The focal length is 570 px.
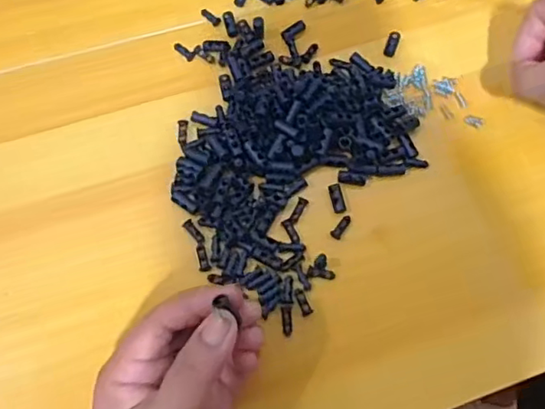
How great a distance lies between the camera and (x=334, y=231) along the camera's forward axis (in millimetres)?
357

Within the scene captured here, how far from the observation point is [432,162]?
373 millimetres

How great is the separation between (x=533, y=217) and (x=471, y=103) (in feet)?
0.288

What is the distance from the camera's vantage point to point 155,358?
0.944 ft

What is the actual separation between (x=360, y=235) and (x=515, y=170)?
116 millimetres

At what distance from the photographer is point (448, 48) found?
40.3cm

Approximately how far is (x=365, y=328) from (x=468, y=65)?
200 mm

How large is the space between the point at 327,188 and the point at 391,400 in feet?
0.428

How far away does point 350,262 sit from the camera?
1.156ft

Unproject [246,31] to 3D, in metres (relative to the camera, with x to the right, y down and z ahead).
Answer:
(-0.018, -0.124, 0.403)

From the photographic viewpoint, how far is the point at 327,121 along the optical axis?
1.198 feet

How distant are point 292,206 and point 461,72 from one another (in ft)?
0.521

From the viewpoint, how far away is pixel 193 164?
36.6 centimetres

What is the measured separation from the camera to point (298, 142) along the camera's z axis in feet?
1.190

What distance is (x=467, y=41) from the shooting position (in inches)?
15.93

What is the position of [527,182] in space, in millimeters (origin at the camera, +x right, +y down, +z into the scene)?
(170, -15, 369)

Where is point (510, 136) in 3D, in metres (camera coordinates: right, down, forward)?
(0.163, -0.047, 0.377)

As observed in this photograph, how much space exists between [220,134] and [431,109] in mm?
145
